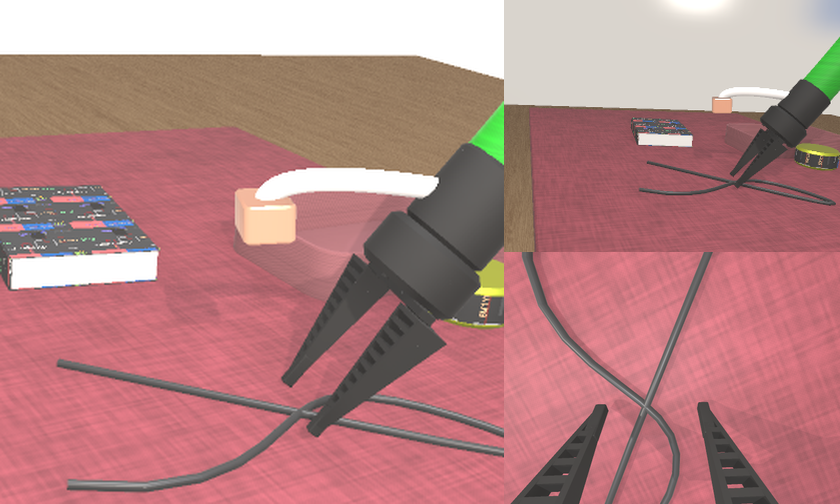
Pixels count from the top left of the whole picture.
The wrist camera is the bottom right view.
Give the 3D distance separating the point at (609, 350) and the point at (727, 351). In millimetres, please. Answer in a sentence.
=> The direct distance between the point at (609, 350) and the point at (727, 351) works out to 84 millimetres.
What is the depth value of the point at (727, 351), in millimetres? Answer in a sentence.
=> The range from the camera to the point at (727, 351) is 107 millimetres.
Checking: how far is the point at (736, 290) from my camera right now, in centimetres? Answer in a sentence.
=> Along the camera's viewing axis, the point at (736, 290) is 10.3 centimetres out.
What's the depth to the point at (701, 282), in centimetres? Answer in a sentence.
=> Looking through the camera, the point at (701, 282) is about 10.3 centimetres away.
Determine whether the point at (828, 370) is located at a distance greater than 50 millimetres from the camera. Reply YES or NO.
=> YES.
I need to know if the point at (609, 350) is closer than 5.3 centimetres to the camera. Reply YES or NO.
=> NO.
